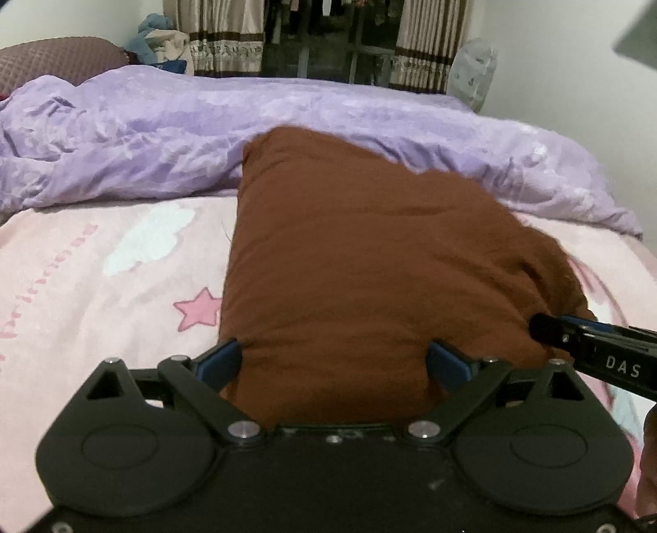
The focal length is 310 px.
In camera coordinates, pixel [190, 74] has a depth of 169.0 centimeters.
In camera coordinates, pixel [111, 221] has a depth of 34.0 centimeters.
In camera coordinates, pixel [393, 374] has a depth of 13.3 centimeters.
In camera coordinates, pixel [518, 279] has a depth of 18.8 centimeters.
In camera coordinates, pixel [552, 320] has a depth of 15.9 centimeters.
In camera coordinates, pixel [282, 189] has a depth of 22.9 centimeters.
